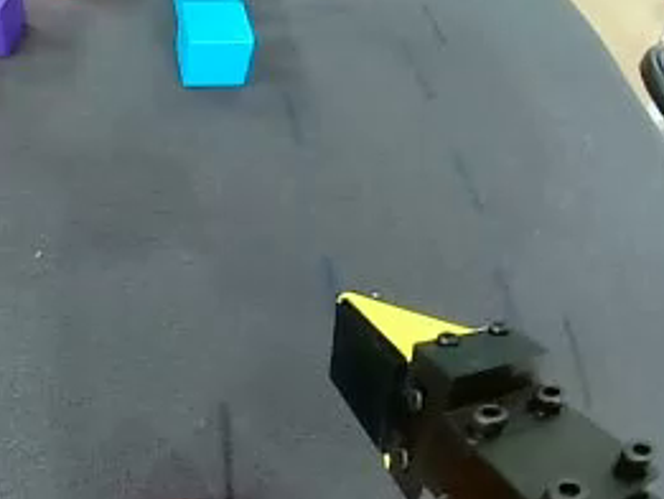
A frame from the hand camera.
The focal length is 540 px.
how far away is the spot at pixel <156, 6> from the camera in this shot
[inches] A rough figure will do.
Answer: Depth: 10 in.
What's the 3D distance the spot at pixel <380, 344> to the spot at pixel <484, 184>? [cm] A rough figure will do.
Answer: About 19 cm, straight-line.
